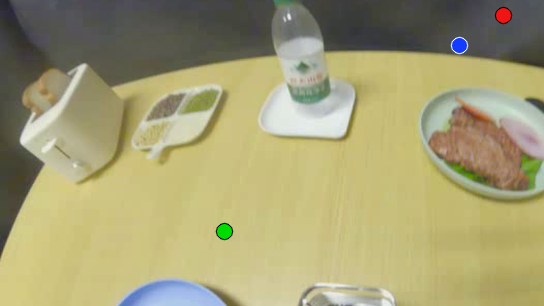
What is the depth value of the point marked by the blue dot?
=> Around 22.6 inches.
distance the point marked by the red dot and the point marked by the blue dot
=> About 4.9 inches.
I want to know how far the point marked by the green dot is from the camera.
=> I'd say 16.4 inches.
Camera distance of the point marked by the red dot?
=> About 18.8 inches.
